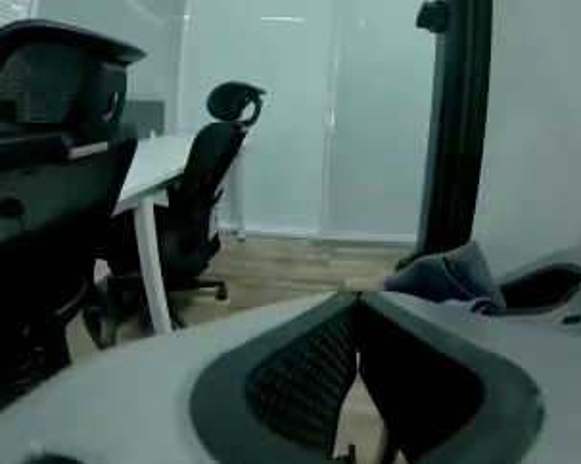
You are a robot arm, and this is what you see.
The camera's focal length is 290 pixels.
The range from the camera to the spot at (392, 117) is 1.9 metres.
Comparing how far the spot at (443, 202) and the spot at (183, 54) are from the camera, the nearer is the spot at (443, 202).
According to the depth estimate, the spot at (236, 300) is 1.6 metres from the camera.
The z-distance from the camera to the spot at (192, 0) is 1.7 metres.
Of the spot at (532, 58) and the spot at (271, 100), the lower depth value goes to the spot at (532, 58).
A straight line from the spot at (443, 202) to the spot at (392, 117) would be 2.0 metres long.
